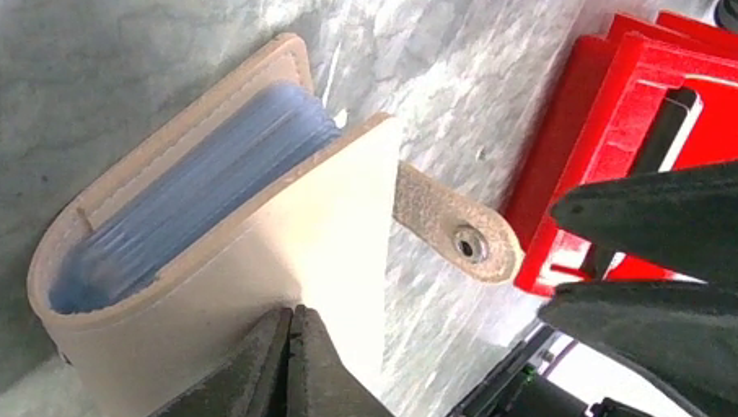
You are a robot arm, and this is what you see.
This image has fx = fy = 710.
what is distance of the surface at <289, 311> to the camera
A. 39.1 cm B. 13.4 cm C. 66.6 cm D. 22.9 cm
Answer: B
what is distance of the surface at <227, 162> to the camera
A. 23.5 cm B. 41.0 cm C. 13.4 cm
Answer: C
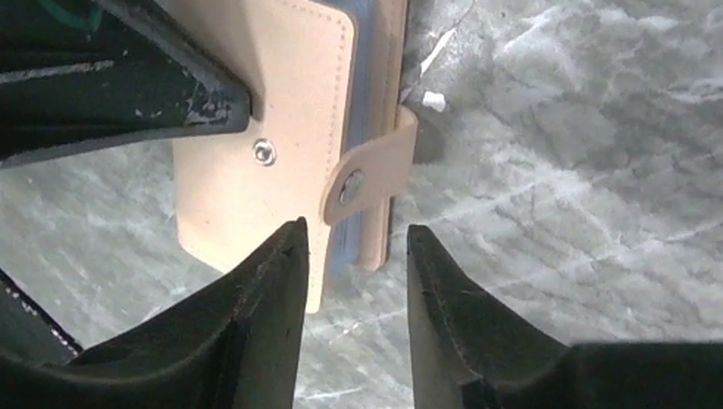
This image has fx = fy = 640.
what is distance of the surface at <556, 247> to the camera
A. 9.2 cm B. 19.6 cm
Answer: B
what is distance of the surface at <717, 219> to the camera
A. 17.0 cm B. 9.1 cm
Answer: A
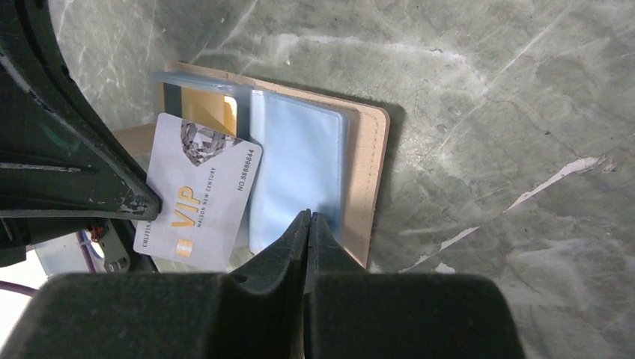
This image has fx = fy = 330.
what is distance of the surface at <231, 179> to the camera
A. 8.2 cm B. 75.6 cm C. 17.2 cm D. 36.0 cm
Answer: C
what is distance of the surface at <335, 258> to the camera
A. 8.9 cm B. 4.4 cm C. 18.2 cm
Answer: A
